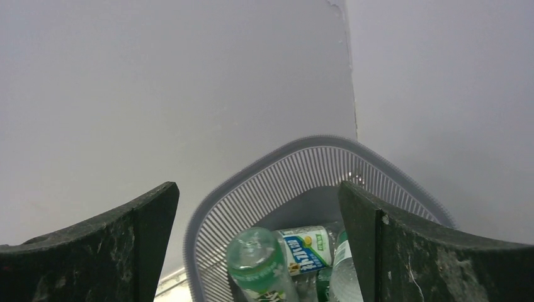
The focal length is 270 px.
Find the depth of the bottle at (258, 272). (Unit: cm) Answer: It's roughly 28.6 cm from the lens.
